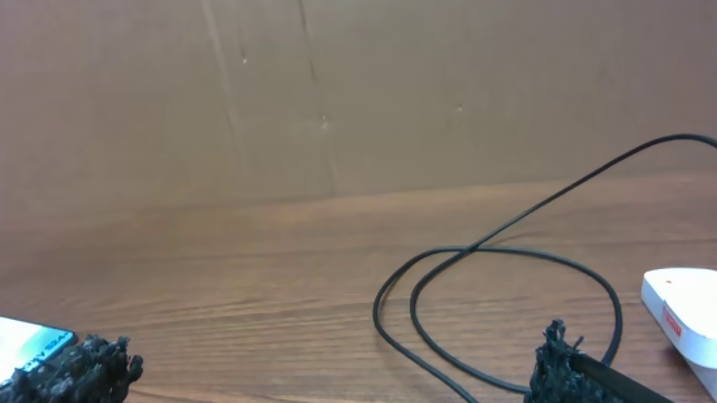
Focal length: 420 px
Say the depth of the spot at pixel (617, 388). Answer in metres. 0.072
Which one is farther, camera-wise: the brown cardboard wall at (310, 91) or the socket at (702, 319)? brown cardboard wall
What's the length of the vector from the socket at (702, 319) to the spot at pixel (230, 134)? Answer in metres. 0.591
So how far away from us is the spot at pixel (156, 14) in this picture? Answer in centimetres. 59.7
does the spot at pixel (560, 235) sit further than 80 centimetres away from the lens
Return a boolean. False
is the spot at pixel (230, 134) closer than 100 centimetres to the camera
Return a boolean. True
